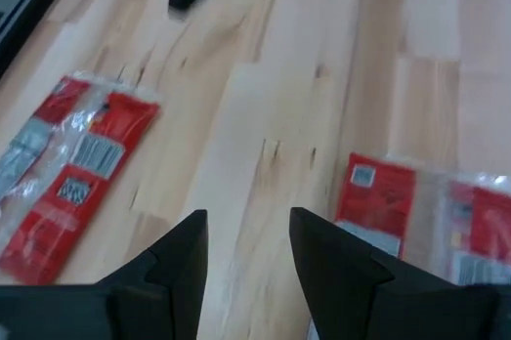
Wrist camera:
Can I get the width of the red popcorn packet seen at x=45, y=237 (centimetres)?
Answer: 3.9 centimetres
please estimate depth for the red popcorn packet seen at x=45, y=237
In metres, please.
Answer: 0.215 metres
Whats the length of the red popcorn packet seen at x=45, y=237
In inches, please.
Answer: 6.2 inches
